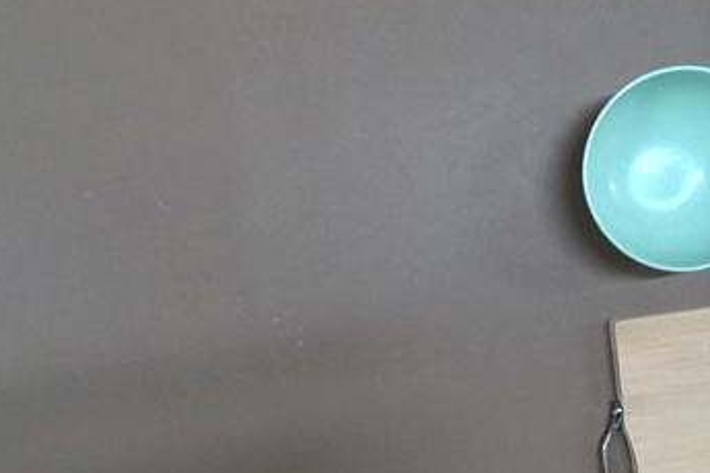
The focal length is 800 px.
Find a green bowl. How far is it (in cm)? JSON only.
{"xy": [684, 165], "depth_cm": 56.2}
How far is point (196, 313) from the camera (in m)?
0.585
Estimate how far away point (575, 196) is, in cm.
57.5
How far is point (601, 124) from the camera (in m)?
0.534
